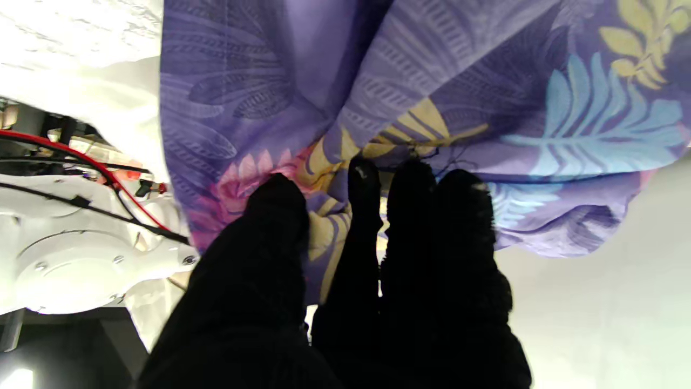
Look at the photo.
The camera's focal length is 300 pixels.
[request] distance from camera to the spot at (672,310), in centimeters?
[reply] 32.7
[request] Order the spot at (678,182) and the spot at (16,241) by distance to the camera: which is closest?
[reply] spot at (16,241)
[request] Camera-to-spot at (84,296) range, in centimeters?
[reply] 23.6
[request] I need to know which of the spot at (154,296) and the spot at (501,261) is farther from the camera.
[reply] spot at (154,296)
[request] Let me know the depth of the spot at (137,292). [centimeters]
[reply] 206.1
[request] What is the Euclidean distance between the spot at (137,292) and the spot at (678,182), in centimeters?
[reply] 258.4
